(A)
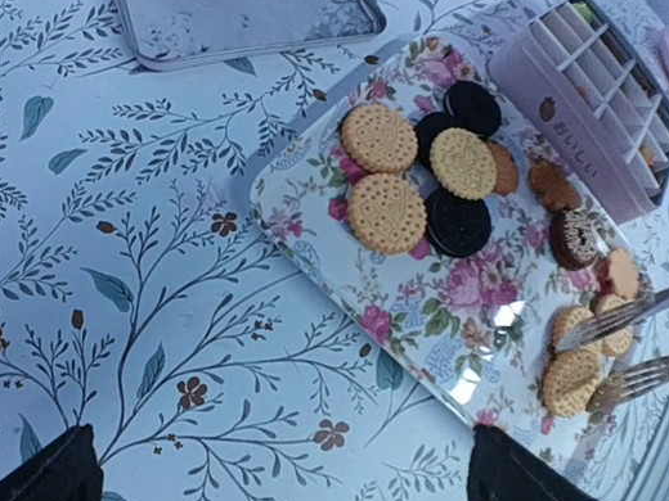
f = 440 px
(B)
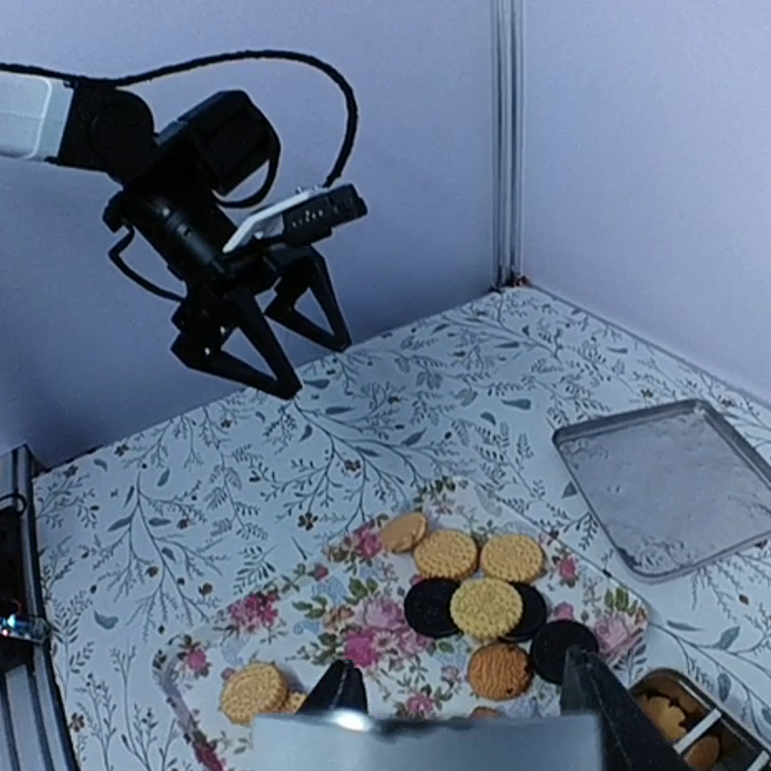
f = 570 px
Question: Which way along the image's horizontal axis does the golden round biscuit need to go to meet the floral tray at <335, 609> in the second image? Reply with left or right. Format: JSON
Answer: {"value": "left"}

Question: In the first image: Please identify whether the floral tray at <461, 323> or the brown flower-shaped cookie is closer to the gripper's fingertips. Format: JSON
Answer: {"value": "floral tray"}

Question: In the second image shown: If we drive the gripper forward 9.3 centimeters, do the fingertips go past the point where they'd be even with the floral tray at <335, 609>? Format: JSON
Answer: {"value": false}

